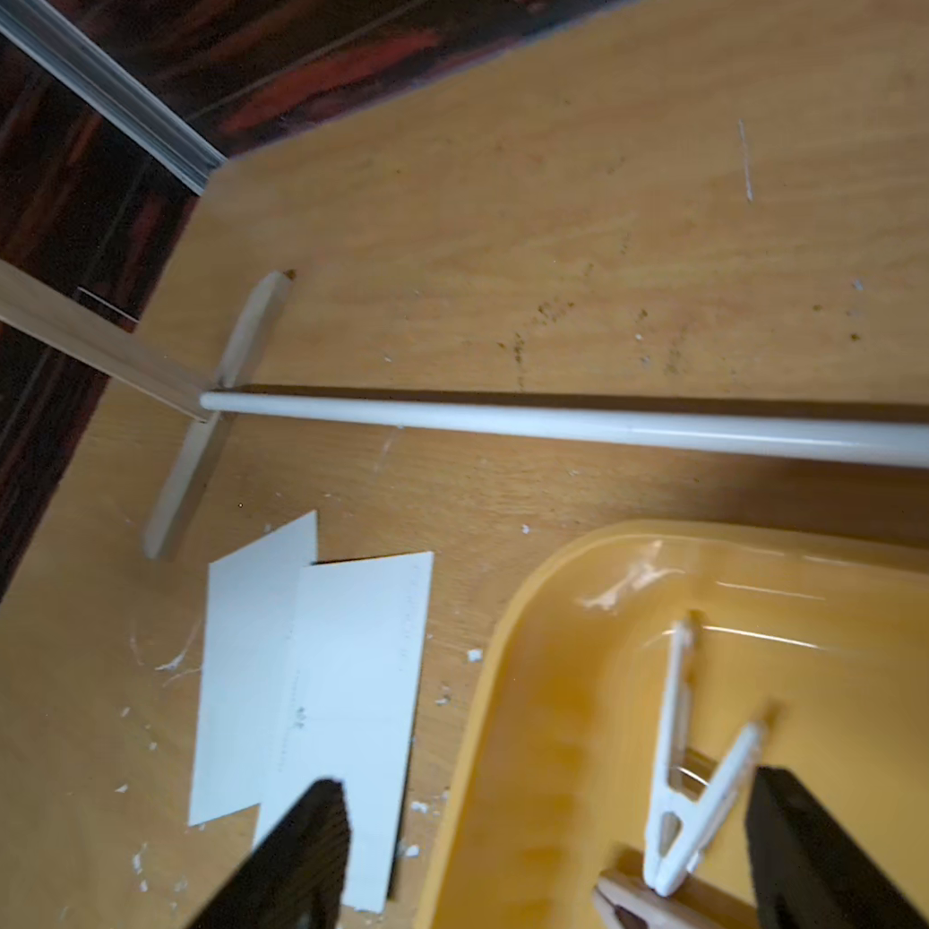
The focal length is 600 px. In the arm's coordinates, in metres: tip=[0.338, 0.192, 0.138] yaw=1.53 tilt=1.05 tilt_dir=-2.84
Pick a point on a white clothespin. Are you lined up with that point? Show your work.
White clothespin: pixel (683, 818)
Spot straight below the gripper: (742, 813)
Offset right in the picture ≈ -0.016 m
Offset up in the picture ≈ -0.002 m
Picture right, in the arm's axes = (cos(yaw), sin(yaw)) = (cos(1.53), sin(1.53)) = (0.041, 0.999)
Picture up, in the arm's axes = (-sin(yaw), cos(yaw)) = (-0.999, 0.041)
Move = offset right × picture right + offset up × picture up = -0.016 × (0.041, 0.999) + (-0.002) × (-0.999, 0.041) = (0.001, -0.016) m
New position = tip + move = (0.338, 0.192) + (0.001, -0.016) = (0.339, 0.176) m
Length of the move = √(0.001² + (-0.016)²) = 0.016 m
Lined up (within 0.02 m)? 0.016 < 0.02, so yes
